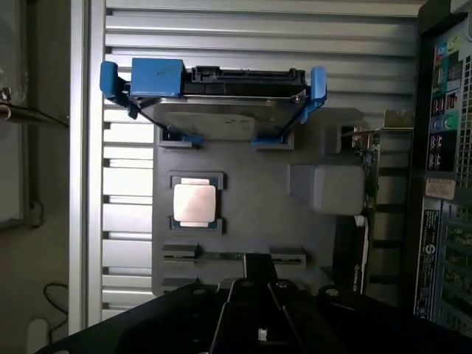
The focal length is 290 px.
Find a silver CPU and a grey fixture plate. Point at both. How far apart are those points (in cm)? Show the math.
Silver CPU: at (195, 203), depth ≈ 29.2 cm
Grey fixture plate: at (257, 199), depth ≈ 30.4 cm
Gap in the image plane ≈ 6.3 cm
Depth gap = 30.4 − 29.2 = 1.2 cm
Total distance = √(gap in the image plane² + depth gap²) = √(6.3² + 1.2²) = 6.4 cm
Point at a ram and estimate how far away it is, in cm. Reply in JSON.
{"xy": [231, 257], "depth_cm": 30.7}
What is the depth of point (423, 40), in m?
0.282
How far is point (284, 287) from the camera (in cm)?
11.0
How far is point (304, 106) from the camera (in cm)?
17.0
